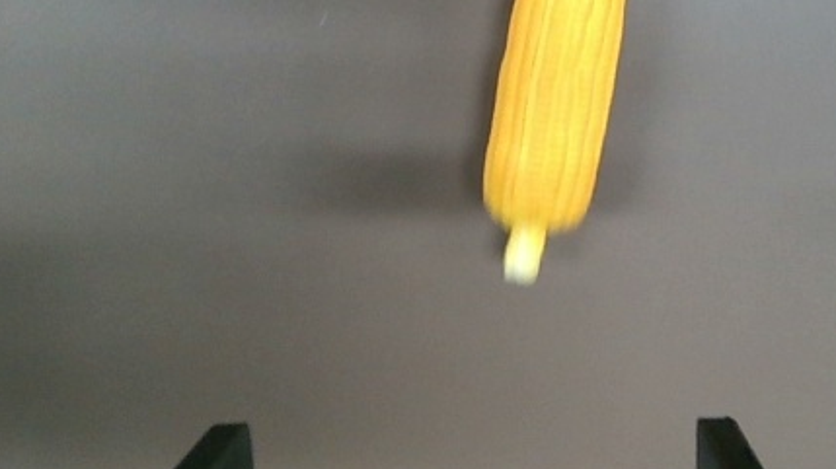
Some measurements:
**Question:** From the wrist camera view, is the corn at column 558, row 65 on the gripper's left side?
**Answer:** no

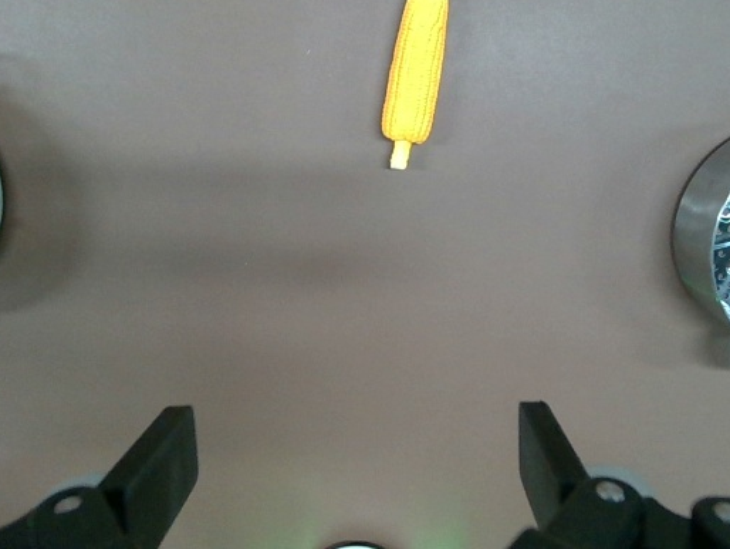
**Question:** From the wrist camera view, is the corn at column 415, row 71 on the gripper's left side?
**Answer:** no

